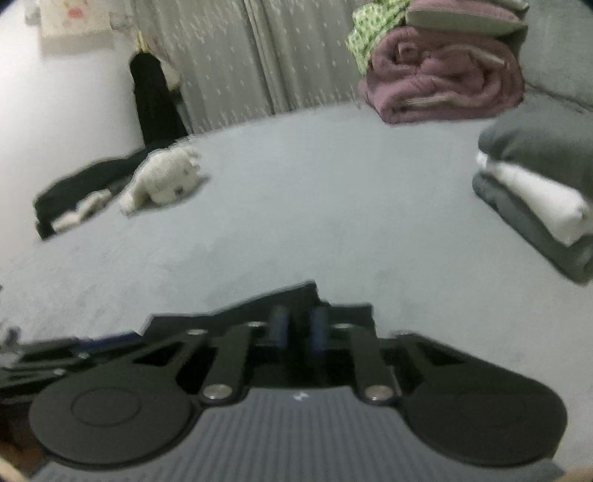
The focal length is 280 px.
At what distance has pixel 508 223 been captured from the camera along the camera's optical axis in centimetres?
25.2

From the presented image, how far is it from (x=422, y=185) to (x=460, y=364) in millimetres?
358

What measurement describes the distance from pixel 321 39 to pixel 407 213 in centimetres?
220.2

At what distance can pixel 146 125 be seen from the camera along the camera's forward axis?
2.143m

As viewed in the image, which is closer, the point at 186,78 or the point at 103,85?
the point at 103,85

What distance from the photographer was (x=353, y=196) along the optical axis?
387 mm

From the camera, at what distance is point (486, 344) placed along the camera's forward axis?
15.8cm

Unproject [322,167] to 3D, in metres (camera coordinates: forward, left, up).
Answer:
(0.517, -0.045, 0.151)

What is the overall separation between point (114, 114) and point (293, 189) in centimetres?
236.4

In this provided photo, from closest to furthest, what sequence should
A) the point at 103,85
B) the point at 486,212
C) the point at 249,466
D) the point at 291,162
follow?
the point at 249,466 → the point at 486,212 → the point at 291,162 → the point at 103,85

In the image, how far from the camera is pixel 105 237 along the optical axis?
0.517 meters

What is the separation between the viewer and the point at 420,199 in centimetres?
34.0

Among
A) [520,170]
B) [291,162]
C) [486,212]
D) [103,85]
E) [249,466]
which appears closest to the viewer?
[249,466]

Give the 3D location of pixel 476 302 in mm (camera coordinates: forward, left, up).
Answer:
(191, -146, -47)

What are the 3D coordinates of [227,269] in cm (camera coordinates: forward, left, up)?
(31.2, 8.3, -2.7)

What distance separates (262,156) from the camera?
696mm

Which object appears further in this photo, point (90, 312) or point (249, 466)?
point (90, 312)

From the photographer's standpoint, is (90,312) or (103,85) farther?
(103,85)

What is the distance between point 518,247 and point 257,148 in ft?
2.375

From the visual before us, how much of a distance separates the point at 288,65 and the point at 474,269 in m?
2.308

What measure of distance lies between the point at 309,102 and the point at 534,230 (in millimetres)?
2267

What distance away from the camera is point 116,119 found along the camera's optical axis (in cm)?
185.3

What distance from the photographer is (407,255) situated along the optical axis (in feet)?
0.853
